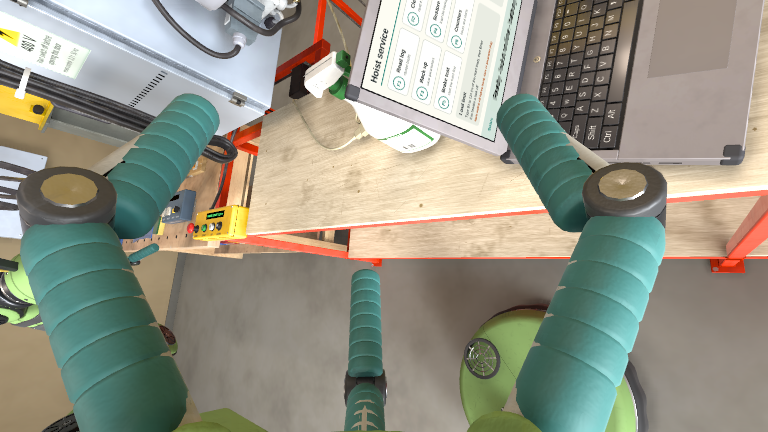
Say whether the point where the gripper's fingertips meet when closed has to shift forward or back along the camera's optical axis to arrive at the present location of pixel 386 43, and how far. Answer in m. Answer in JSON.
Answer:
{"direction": "forward", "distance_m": 0.313}

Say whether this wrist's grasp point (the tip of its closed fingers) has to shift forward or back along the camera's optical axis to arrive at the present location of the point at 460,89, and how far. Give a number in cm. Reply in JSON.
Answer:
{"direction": "forward", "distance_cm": 36.0}

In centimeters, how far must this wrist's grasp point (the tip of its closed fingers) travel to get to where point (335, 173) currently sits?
72.7

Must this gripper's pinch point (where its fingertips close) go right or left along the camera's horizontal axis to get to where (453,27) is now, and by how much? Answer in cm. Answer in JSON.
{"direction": "right", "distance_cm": 10.6}

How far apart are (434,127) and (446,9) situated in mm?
166

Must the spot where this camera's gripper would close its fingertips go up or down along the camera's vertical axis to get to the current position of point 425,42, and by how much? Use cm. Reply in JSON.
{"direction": "up", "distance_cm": 22.2}

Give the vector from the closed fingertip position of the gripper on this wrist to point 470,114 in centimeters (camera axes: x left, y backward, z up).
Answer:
(-13.3, -36.8, 13.4)

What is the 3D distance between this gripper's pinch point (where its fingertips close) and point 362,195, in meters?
0.64

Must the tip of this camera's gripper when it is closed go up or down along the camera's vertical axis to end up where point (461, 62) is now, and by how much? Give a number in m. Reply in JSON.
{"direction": "up", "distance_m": 0.206}

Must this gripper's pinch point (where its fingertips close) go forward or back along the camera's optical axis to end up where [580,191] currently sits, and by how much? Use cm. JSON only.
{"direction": "back", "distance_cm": 5.7}

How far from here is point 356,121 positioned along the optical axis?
80.1 cm

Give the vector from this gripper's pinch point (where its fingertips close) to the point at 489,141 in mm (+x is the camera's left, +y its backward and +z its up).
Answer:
(-165, -383, 99)

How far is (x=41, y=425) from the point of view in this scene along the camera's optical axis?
2821mm

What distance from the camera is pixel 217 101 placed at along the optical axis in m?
0.84

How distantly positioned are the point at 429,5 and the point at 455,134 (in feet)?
0.58

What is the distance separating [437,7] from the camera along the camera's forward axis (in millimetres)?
472

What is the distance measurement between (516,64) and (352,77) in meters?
0.27

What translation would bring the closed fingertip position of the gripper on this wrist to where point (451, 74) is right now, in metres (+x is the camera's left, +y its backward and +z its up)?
(-0.103, -0.353, 0.186)

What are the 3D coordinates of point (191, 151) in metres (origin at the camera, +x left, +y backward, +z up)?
(0.051, -0.090, 0.017)

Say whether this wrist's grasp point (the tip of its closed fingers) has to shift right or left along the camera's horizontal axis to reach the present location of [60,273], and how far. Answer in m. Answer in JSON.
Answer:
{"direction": "left", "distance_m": 0.045}
